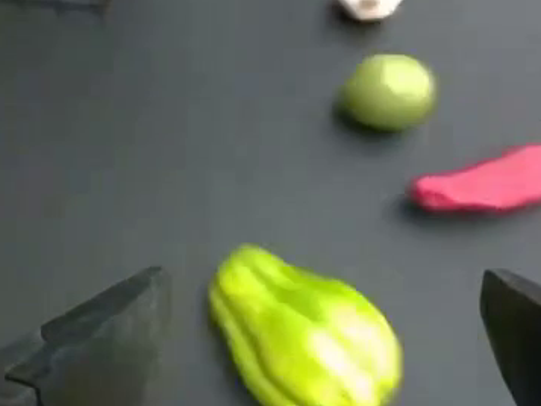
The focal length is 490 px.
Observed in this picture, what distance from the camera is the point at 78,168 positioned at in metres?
0.30

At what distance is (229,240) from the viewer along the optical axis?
0.954 ft

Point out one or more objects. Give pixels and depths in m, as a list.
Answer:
- green pepper [306,337]: 0.217 m

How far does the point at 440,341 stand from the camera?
284mm

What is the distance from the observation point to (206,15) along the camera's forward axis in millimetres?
358

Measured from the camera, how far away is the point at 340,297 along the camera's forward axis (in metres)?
0.23

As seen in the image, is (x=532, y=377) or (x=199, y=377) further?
(x=199, y=377)

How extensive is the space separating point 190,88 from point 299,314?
0.588 ft

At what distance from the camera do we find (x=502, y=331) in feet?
0.31

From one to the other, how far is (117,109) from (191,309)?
0.453 ft

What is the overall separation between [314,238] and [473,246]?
106mm

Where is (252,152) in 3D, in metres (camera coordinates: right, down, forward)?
(-0.012, -0.033, 0.317)

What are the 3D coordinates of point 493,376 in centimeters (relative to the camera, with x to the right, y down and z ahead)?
(13.0, 10.1, 27.9)

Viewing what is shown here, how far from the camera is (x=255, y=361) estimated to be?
22.7cm

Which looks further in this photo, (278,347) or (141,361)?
(278,347)

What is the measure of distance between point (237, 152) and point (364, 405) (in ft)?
0.56

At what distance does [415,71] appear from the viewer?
1.010ft
